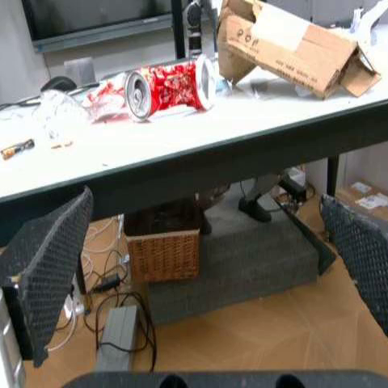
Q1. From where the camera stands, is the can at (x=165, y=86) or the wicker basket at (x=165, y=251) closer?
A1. the can

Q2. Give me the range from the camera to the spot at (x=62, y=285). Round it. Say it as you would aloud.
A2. nine centimetres

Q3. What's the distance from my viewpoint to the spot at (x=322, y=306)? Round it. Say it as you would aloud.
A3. one hundred thirteen centimetres

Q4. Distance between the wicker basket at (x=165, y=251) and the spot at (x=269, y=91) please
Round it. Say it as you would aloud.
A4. seventy-eight centimetres

